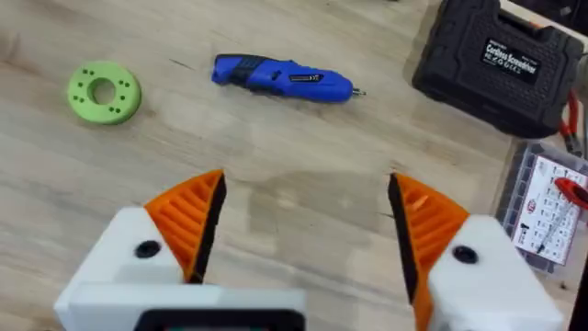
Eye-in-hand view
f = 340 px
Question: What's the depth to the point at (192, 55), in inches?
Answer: around 19.8 in

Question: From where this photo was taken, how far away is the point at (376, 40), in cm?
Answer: around 54.2 cm

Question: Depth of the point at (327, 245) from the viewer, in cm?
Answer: around 51.2 cm

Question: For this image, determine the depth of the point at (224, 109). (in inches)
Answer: around 19.8 in

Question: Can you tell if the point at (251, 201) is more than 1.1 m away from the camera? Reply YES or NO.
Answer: NO

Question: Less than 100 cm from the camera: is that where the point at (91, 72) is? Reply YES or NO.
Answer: YES

